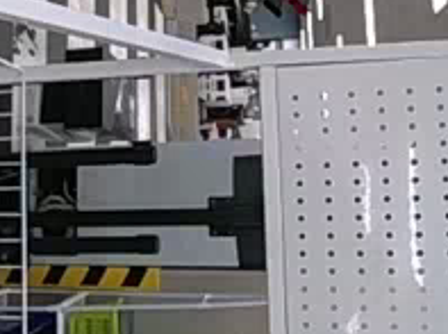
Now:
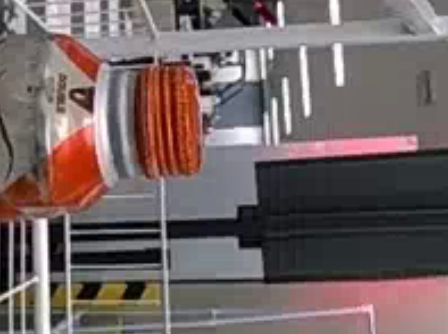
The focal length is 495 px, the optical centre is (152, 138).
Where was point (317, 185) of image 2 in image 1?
hidden
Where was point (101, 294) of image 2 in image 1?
[105, 277]
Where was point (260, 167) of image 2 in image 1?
[239, 160]
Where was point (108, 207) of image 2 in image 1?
[115, 196]
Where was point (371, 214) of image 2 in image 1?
hidden
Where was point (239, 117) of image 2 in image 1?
hidden
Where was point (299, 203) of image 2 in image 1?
hidden
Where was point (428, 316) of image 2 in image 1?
hidden
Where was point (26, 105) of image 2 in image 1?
out of view
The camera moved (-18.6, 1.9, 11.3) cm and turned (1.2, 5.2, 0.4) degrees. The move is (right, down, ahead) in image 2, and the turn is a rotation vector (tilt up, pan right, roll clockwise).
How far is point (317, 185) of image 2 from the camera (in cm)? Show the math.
Match in image 1: hidden, so can't triangulate
Depth by eye ≈ 133.0 cm
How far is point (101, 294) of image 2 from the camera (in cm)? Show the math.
Match in image 1: (105, 277)
Lens distortion: small
With the camera's turn undone = (105, 277) rotated by (-1.2, -5.2, -0.4) degrees = (60, 291)
Parallax in x = 60 − 101 = -41 px
Pixels from centre = 60 − 152 = -92 px
Depth = (focal length × move right − pixels from centre × move ahead) ÷ parallax = (495 × (-18.6) − (-92) × 11.3) ÷ (-41) = (-9207 − (-1039.6)) ÷ (-41) = -8167.4 ÷ (-41) = 199.2 cm
